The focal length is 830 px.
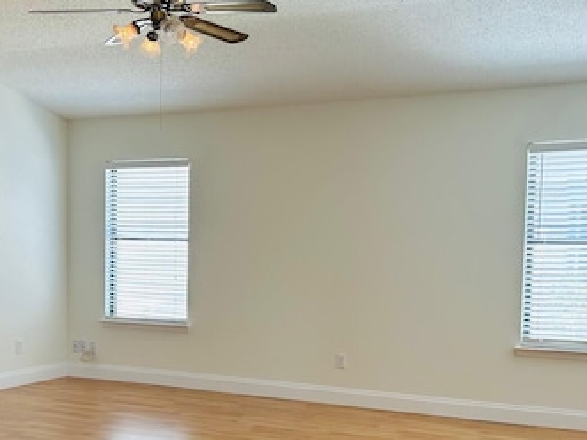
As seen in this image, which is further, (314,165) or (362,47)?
(314,165)

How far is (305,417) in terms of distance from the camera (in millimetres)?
6384

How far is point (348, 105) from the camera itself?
7.04 meters

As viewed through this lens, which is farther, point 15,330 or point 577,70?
point 15,330

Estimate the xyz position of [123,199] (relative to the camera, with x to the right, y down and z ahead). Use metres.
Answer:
(-1.65, -0.20, 8.00)

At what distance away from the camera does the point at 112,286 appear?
803cm

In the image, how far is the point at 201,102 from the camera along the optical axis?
7350 mm

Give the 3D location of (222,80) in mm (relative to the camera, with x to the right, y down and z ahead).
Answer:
(-577, -1109, 6797)

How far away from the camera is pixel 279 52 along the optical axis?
6.12 m

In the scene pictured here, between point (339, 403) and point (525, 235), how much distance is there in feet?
6.61

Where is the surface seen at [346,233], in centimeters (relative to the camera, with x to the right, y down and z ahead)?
(43, 12, 700)

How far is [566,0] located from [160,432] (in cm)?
369

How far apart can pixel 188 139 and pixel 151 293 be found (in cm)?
148

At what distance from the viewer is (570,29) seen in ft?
17.4

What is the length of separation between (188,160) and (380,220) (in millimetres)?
1918

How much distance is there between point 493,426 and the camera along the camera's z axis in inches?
246

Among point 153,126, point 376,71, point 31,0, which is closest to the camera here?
point 31,0

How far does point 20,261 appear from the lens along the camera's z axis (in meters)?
7.53

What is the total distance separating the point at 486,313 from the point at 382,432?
1.29 metres

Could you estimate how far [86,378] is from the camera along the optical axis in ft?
26.1

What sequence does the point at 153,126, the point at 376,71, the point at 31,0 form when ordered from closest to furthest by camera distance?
the point at 31,0 → the point at 376,71 → the point at 153,126

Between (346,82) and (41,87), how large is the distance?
273 centimetres
